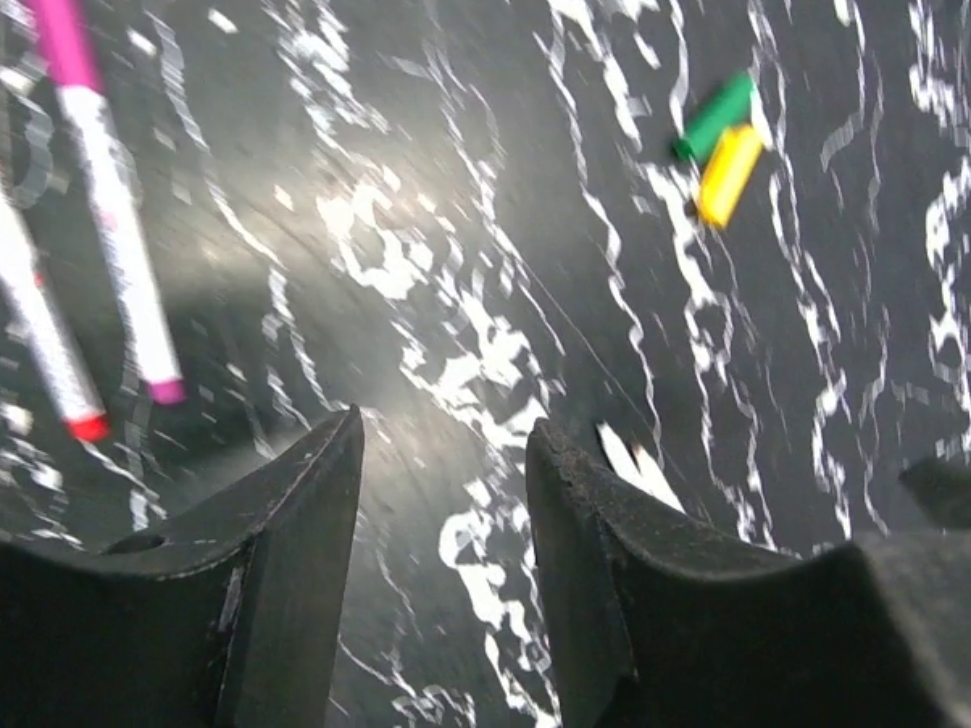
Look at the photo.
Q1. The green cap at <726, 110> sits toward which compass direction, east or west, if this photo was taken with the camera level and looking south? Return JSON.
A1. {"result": "west"}

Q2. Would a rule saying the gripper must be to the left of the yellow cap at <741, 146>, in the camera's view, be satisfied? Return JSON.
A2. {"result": "yes"}

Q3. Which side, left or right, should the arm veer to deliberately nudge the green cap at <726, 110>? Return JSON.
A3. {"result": "right"}

